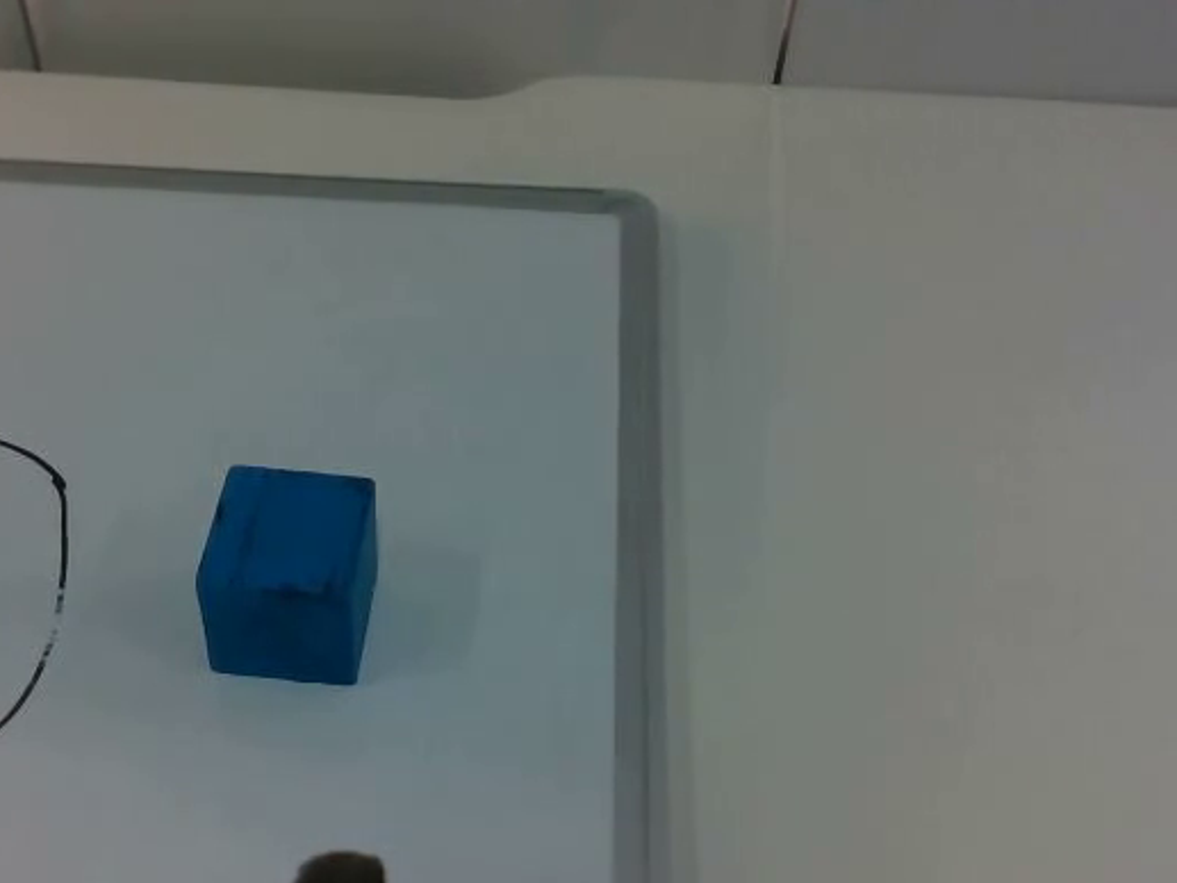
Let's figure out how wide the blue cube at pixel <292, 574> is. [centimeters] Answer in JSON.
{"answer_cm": 5.8}
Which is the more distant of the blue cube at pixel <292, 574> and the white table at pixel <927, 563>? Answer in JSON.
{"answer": "white table"}
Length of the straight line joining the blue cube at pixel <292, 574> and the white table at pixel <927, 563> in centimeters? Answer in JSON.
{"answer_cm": 23.3}
